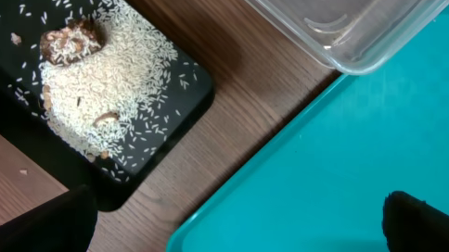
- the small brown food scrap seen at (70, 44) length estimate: 6.3 cm
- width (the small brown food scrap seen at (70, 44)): 3.2 cm
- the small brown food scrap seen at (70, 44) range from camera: 28.4 cm
